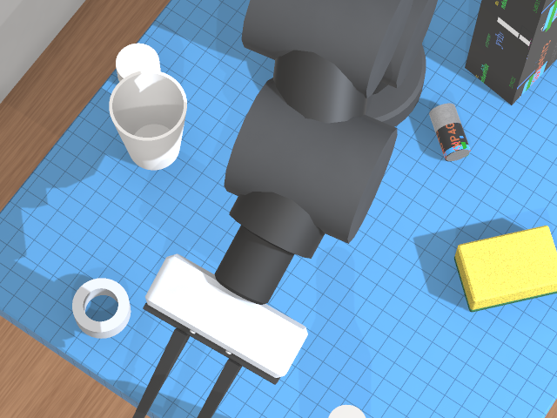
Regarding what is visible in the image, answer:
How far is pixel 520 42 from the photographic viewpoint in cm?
149.8

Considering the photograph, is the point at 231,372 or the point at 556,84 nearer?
the point at 231,372

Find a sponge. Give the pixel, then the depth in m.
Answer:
(507, 268), 1.507 m

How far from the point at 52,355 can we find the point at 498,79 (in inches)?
32.26

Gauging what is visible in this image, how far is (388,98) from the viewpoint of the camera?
1.568 metres

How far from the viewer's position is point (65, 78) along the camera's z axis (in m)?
2.299

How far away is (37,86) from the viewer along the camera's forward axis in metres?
2.294

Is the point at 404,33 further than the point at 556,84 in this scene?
No

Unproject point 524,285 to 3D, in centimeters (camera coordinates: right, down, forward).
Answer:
(22.3, 6.9, 150.1)

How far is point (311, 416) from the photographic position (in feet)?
4.880

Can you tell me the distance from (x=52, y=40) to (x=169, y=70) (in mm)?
743

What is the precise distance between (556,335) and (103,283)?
419 mm

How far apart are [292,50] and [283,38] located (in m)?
0.013

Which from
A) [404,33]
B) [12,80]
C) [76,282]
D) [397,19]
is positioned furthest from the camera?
[12,80]

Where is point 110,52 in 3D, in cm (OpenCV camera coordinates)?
(-23.6, -21.9, 231.5)

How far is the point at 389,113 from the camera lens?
156.3cm

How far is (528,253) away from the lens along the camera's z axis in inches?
59.53

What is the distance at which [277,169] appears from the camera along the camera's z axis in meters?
1.297
